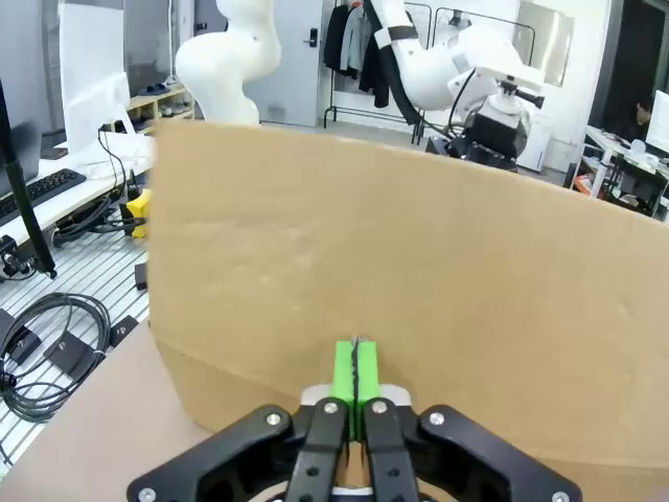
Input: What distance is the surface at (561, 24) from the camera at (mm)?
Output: 2685 millimetres
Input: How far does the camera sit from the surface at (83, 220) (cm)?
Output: 69.3 centimetres
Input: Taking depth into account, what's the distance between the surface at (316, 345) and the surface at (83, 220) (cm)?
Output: 77.1 centimetres
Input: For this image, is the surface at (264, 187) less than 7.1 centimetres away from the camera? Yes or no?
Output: no
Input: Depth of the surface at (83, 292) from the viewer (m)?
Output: 0.572 metres
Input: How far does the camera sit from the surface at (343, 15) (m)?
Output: 3.146 metres
